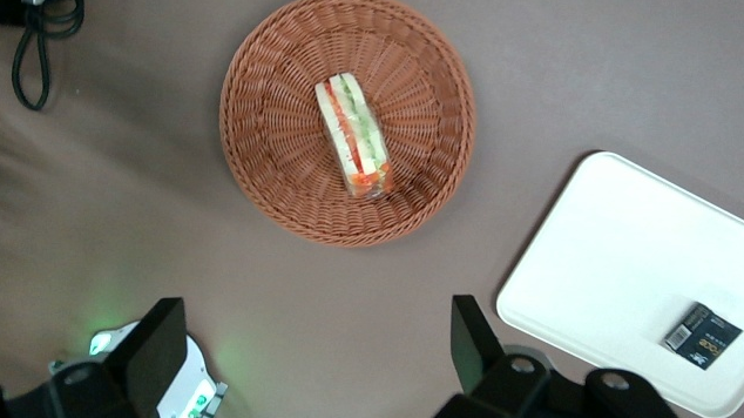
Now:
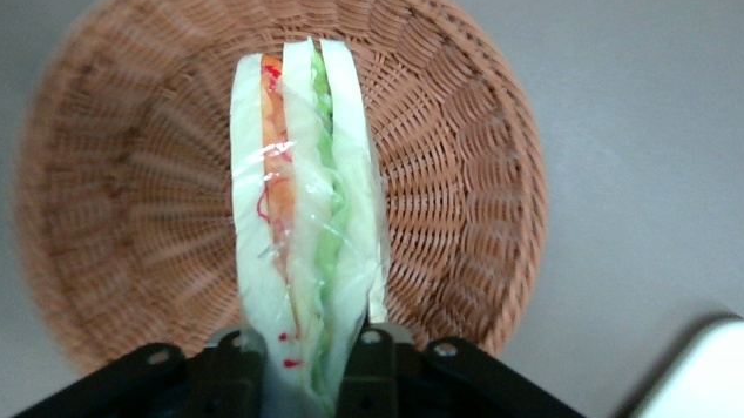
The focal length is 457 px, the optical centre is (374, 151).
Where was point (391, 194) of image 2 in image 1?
[398, 109]
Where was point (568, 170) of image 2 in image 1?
[493, 84]
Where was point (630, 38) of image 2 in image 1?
[517, 6]
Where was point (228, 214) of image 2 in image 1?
[317, 131]
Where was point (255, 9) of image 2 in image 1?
[316, 27]
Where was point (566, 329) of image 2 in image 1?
[505, 171]
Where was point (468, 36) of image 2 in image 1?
[422, 25]
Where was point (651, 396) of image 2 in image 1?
[557, 201]
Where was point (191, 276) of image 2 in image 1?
[303, 167]
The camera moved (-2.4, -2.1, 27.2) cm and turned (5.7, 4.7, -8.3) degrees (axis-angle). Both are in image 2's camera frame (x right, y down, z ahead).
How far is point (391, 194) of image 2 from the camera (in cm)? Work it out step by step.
In image 1: (398, 109)
Lens distortion: small
Without the rotation = (398, 109) rotated by (-5.7, -4.7, 8.3) degrees = (363, 156)
Disparity in y = 156 − 194 = -38 px
Pixels from centre = 156 − 151 = 5 px
Depth = (focal length × move down − pixels from centre × move ahead) / disparity = (457 × (-2.1) − 5 × 27.2) / (-38) = (-959.7 − 136) / (-38) = -1095.7 / (-38) = 28.8 cm
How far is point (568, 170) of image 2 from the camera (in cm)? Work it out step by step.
In image 1: (493, 84)
Lens distortion: small
Without the rotation = (493, 84) rotated by (-5.7, -4.7, 8.3) degrees = (458, 145)
Disparity in x = 458 − 568 = -110 px
Pixels from centre = 458 − 374 = 84 px
Depth = (focal length × move right − pixels from centre × move ahead) / disparity = (457 × (-2.4) − 84 × 27.2) / (-110) = (-1096.8 − 2284.8) / (-110) = -3381.6 / (-110) = 30.7 cm
